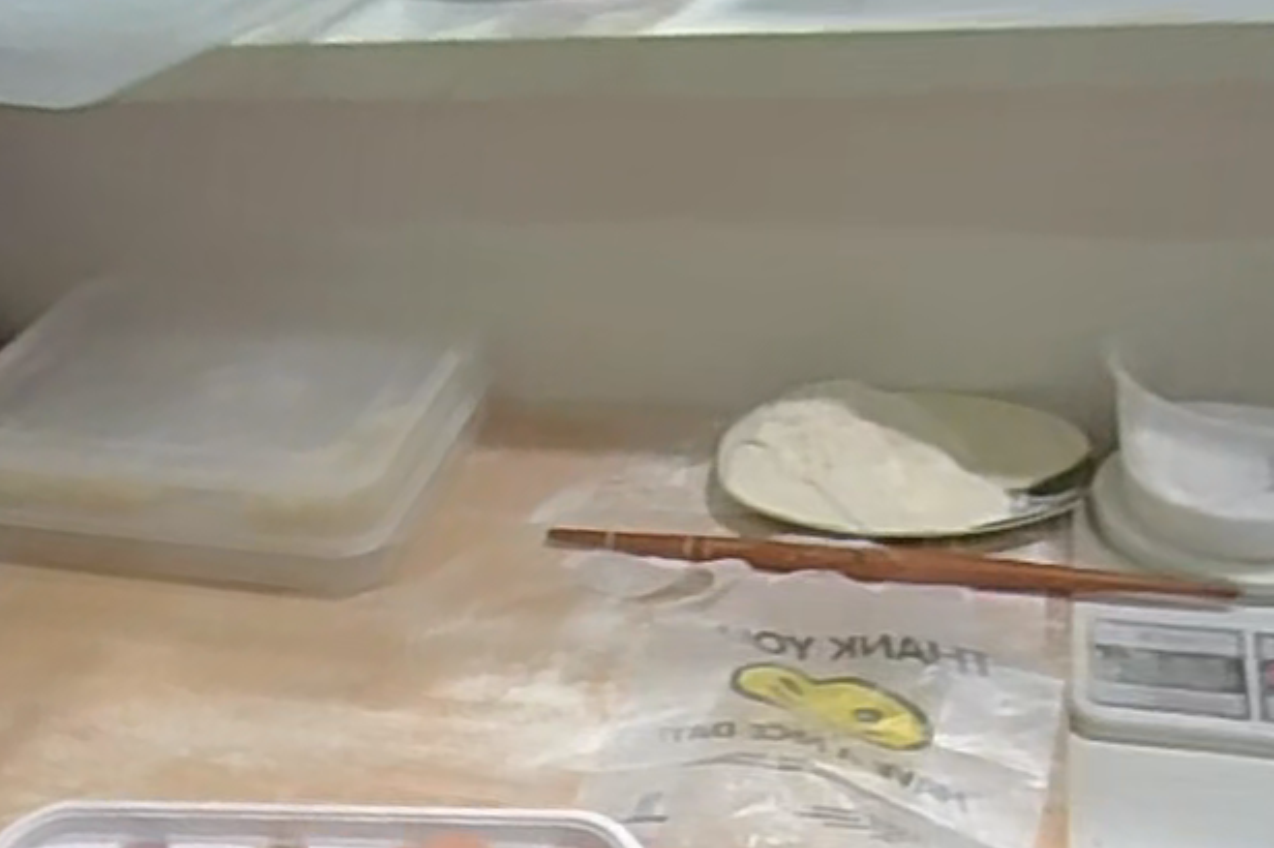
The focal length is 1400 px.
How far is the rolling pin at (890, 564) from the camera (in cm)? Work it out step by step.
Endpoints: (544, 533), (1241, 595)
True size: about 36.5 cm
Apparent size = sqrt((1241 - 544)^2 + (595 - 533)^2) = 700 px
Depth = focal length * true size / apparent size = 1400 * 36.5 / 700 = 73.0 cm
